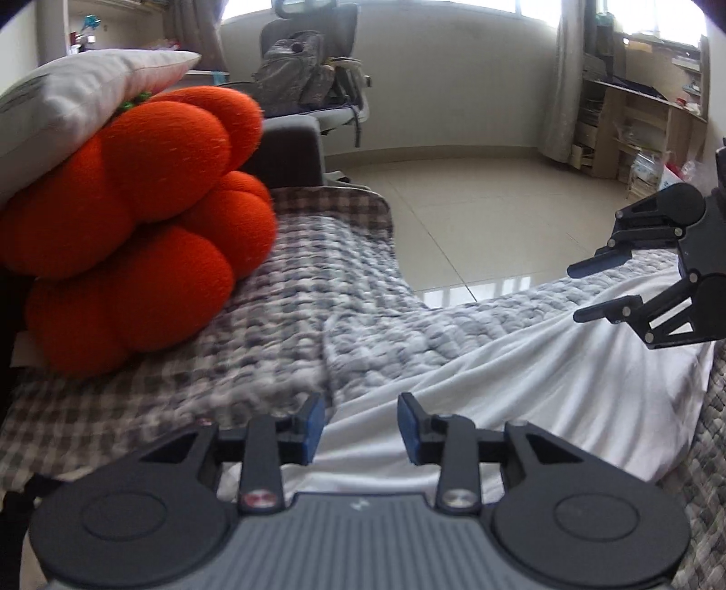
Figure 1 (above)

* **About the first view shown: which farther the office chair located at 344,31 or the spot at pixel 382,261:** office chair located at 344,31
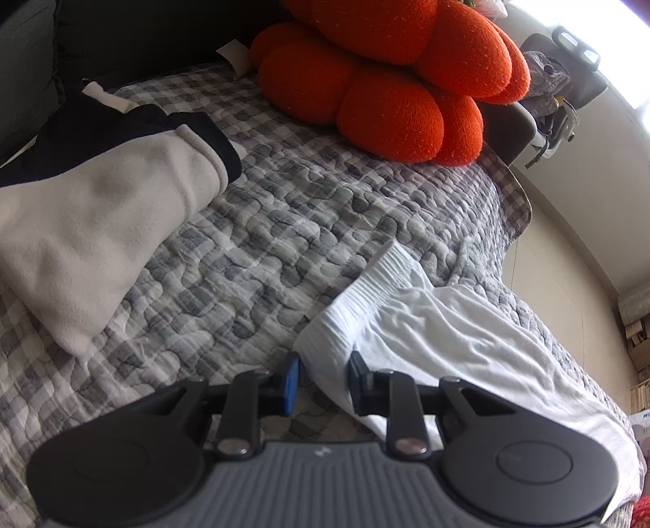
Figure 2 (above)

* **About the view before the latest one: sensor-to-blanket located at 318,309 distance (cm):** 33
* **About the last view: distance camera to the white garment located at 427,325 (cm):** 19
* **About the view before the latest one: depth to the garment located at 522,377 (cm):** 22
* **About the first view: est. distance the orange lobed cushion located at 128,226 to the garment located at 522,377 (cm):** 35
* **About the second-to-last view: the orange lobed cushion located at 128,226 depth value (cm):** 25
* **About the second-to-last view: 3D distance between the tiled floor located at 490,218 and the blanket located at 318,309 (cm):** 122
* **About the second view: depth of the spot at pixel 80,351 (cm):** 12
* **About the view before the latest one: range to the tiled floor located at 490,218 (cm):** 131
